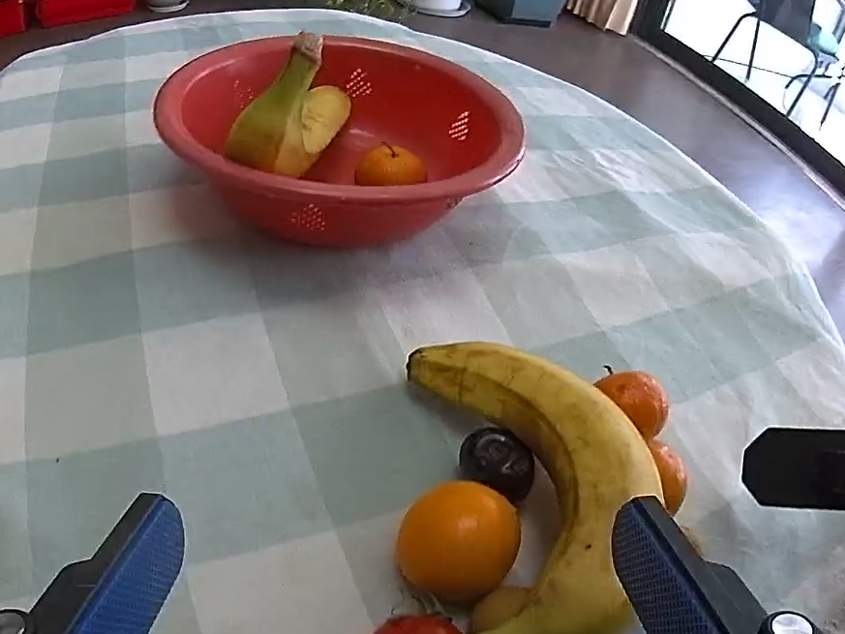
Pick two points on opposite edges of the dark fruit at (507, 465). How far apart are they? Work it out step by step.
Actual span ~ 2.8 cm
Endpoints: (464, 442), (533, 479)
Span in pixels = sqrt((533 - 464)**2 + (479 - 442)**2) = 78 px
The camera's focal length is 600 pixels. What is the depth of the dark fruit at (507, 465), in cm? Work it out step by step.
Depth = focal length * actual span / span in pixels = 600 * 2.8 / 78 = 21.5 cm
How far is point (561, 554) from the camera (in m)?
0.149
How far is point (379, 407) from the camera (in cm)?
23.5
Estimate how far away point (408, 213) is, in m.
0.260
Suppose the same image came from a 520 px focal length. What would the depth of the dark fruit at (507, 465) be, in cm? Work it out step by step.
Depth = focal length * actual span / span in pixels = 520 * 2.8 / 78 = 18.7 cm
